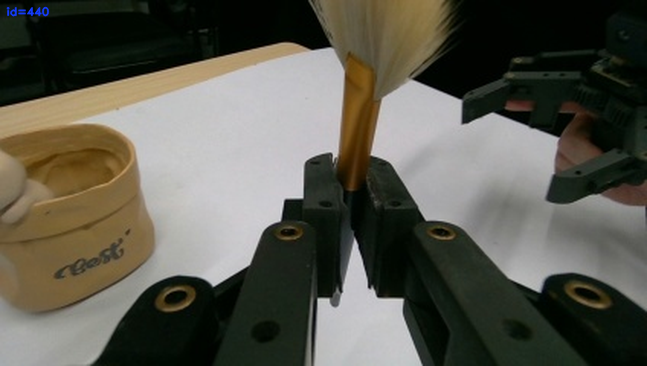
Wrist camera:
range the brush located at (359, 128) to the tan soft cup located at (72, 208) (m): 0.147
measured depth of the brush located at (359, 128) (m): 0.087
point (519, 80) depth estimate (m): 0.253
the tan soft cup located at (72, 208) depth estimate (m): 0.155
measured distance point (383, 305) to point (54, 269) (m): 0.190
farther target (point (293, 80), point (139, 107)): point (293, 80)
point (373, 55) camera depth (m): 0.075
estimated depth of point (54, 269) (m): 0.165
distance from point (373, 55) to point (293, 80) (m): 0.417
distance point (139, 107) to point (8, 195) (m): 0.245
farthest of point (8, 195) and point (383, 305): point (383, 305)
